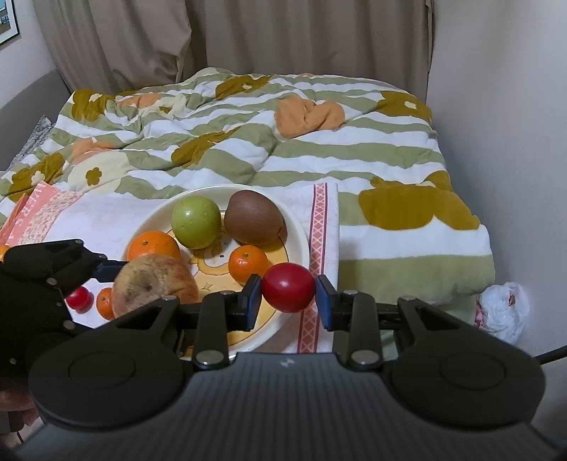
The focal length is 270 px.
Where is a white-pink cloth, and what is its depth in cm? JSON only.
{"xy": [106, 216], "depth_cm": 33.5}
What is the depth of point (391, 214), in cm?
42.1
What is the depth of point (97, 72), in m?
1.107
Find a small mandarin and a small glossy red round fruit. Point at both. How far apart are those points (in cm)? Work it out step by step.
Small mandarin: pixel (248, 266), depth ≈ 22.9 cm
Small glossy red round fruit: pixel (288, 293), depth ≈ 13.4 cm
Gap across the image ≈ 3.5 cm
Depth gap = 22.9 - 13.4 = 9.5 cm
Distance = √(gap across the image² + depth gap²) = √(3.5² + 9.5²) = 10.1 cm
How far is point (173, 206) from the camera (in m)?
0.292
